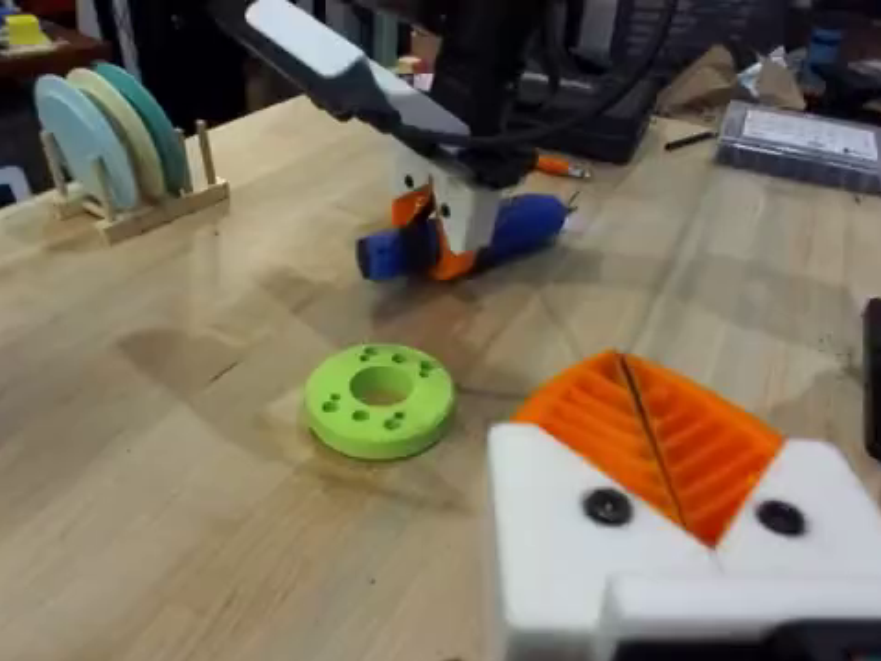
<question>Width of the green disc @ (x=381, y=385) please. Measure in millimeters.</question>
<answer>Approx. 85 millimeters</answer>
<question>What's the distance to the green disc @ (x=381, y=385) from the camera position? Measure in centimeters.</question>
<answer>Approx. 42.1 centimeters</answer>
